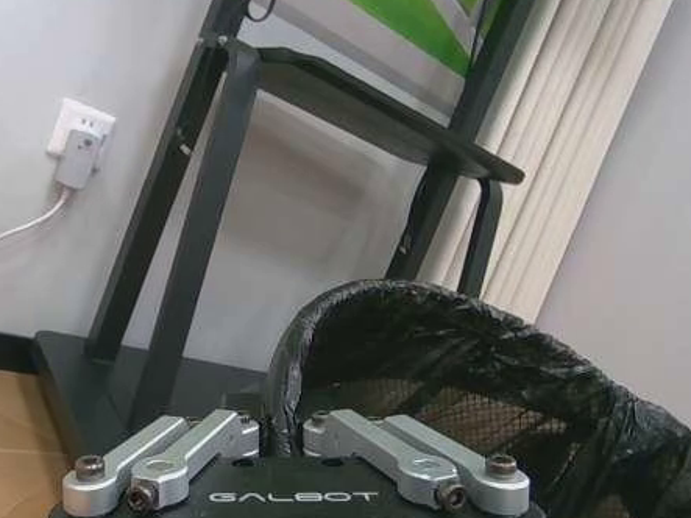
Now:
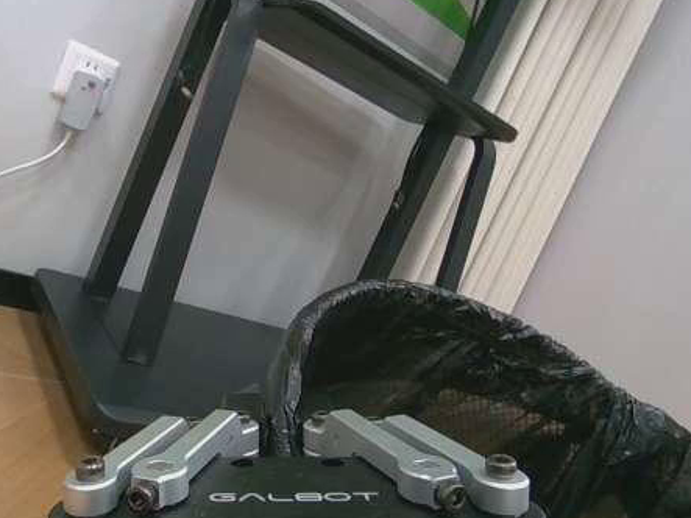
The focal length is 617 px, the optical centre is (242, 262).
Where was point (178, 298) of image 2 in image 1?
[183, 352]
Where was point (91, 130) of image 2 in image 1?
[88, 188]
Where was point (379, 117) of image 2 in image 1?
[381, 159]
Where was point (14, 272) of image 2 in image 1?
[13, 334]
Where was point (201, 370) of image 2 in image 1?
hidden
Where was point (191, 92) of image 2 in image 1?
[189, 149]
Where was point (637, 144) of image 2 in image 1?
[643, 174]
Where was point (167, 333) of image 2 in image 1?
[173, 395]
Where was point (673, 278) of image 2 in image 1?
[690, 312]
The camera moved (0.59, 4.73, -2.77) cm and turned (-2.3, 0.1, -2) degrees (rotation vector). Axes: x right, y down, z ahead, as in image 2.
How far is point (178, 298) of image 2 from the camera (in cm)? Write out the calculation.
Match in image 1: (183, 352)
Lens distortion: small
With the camera's turn undone = (183, 352) rotated by (2.3, -0.1, 2) degrees = (180, 325)
Parallax in y = 325 - 298 = 27 px
Pixels from centre = 325 - 262 = 63 px
Depth = (focal length * move down - pixels from centre * move ahead) / parallax = (617 * 4.73 - 63 * (-2.77)) / 27 = (2918.41 - (-174.51)) / 27 = 3092.92 / 27 = 114.6 cm
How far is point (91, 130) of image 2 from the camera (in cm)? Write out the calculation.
Match in image 1: (88, 188)
Lens distortion: small
With the camera's turn undone = (88, 188) rotated by (2.3, -0.1, 2) degrees = (89, 157)
Parallax in y = 157 - 130 = 27 px
Pixels from centre = 157 - 262 = -105 px
Depth = (focal length * move down - pixels from centre * move ahead) / parallax = (617 * 4.73 - (-105) * (-2.77)) / 27 = (2918.41 - 290.85) / 27 = 2627.56 / 27 = 97.3 cm
